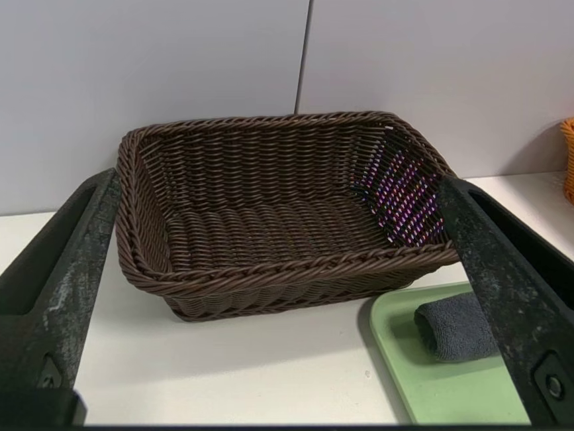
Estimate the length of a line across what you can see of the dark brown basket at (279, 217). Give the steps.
Real size ≈ 18.8 cm
Opposite edges: (278, 117), (292, 307)
Size in pixels = sqrt((292 - 278)^2 + (307 - 117)^2) = 191 px
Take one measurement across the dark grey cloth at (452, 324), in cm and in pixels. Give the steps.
Real size ≈ 4.8 cm
Opposite edges: (446, 298), (462, 360)
Size in pixels = sqrt((462 - 446)^2 + (360 - 298)^2) = 64 px
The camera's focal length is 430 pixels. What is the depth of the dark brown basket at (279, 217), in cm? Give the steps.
Depth = focal length * real size / size in pixels = 430 * 18.8 / 191 = 42.3 cm
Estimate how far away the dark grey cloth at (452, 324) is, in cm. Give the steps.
Depth = focal length * real size / size in pixels = 430 * 4.8 / 64 = 32.2 cm
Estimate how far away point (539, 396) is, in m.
0.079
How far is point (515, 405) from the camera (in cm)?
32.9
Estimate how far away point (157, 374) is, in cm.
33.9
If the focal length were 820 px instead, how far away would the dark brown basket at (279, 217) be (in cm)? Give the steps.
Depth = focal length * real size / size in pixels = 820 * 18.8 / 191 = 80.7 cm
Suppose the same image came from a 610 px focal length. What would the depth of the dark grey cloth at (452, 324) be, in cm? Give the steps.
Depth = focal length * real size / size in pixels = 610 * 4.8 / 64 = 45.8 cm
